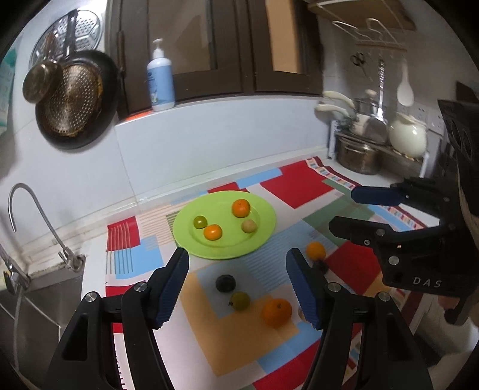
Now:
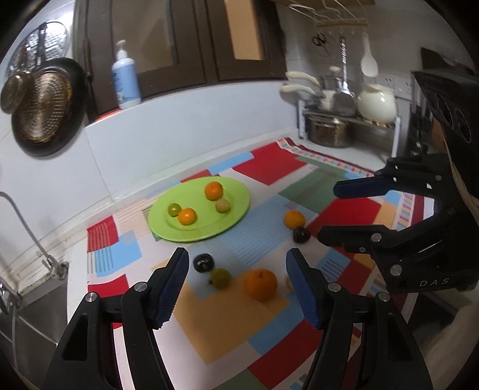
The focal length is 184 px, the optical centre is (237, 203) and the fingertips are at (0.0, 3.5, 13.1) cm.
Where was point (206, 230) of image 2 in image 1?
[230, 249]
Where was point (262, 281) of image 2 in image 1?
[279, 310]
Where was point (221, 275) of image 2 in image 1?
[241, 297]
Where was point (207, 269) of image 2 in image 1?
[229, 290]
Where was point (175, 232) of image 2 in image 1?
[199, 247]
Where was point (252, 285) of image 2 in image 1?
[269, 313]
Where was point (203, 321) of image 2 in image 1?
[219, 338]
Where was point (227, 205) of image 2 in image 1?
[253, 226]
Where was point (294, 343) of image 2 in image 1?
[297, 366]
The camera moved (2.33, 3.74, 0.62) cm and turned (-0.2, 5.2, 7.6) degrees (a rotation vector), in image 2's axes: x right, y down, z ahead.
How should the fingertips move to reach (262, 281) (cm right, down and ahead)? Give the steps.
Same point in image 1: (279, 310)
Lens distortion: too large to triangulate
Depth by eye: about 19.6 cm
Right of the camera: about 2.9 cm
Down from the camera: about 8.8 cm
Offset = (right, down, depth) - fingertips = (2.9, 8.8, 19.6) - (0.0, 3.5, 13.1) = (2.9, 5.3, 6.5) cm
Between the fingers? no
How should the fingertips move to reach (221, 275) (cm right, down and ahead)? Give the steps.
Same point in image 1: (241, 297)
Lens distortion: too large to triangulate
Depth by eye: about 22.3 cm
Right of the camera: about -2.0 cm
Down from the camera: about 9.1 cm
Offset = (right, down, depth) - fingertips = (-2.0, 9.1, 22.3) - (0.0, 3.5, 13.1) = (-2.0, 5.6, 9.2) cm
Between the fingers? no
